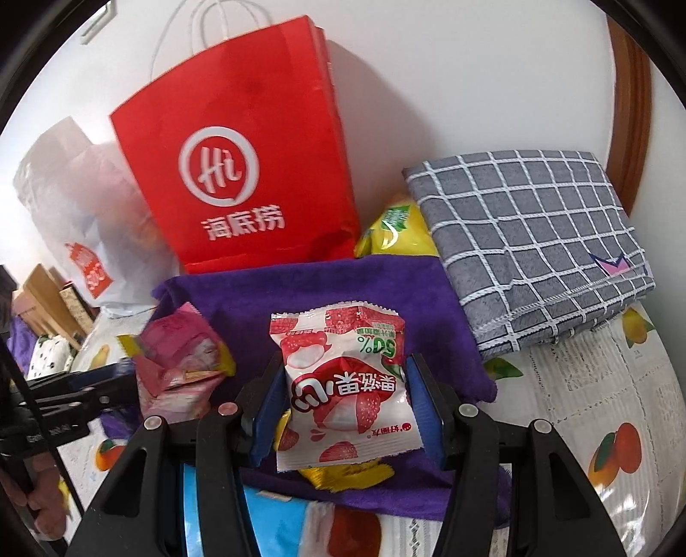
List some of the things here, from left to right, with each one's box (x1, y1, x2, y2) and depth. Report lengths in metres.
1. red paper bag: [111, 17, 359, 273]; 0.196 m
2. purple cloth: [153, 255, 496, 520]; 0.285 m
3. yellow candy packet: [274, 410, 394, 493]; 0.113 m
4. yellow candy packet: [355, 195, 438, 258]; 0.268 m
5. gray checkered pouch: [404, 150, 654, 357]; 0.225 m

